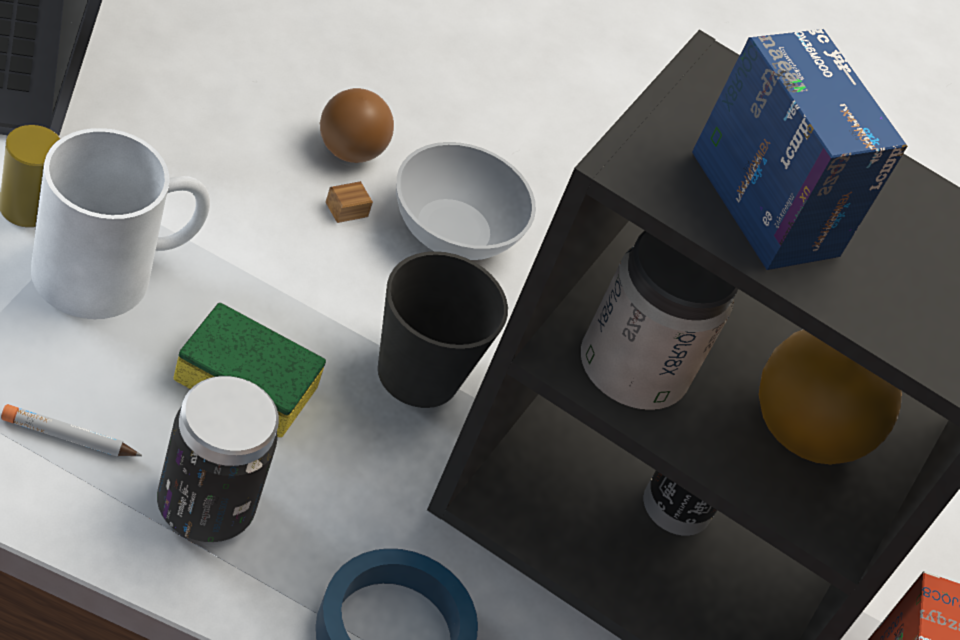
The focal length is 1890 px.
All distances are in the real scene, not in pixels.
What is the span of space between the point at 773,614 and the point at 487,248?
333 mm

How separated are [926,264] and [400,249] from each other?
1.566ft

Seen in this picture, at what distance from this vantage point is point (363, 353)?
1339 millimetres

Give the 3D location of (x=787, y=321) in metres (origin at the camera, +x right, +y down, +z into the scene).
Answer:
(0.199, 0.001, 1.223)

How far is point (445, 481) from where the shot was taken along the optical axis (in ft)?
4.062

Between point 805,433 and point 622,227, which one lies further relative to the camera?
point 622,227

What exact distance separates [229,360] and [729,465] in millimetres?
347

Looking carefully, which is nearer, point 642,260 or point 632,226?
point 642,260

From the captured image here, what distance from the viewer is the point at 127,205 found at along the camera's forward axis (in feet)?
4.316

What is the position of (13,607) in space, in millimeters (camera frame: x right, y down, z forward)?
(-449, 277, 1820)

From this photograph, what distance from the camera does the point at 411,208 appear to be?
142.9 centimetres

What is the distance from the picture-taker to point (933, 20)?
178.1 centimetres

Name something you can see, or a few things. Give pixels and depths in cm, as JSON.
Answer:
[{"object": "cylinder", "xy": [24, 173], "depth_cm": 129.0}, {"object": "jar", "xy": [655, 325], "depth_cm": 108.0}]

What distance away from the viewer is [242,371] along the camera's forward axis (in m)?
1.259

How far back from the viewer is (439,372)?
127.9cm

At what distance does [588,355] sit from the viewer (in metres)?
1.136

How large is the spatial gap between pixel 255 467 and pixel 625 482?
0.941ft

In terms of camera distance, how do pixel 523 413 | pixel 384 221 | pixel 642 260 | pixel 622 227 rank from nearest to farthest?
1. pixel 642 260
2. pixel 622 227
3. pixel 523 413
4. pixel 384 221
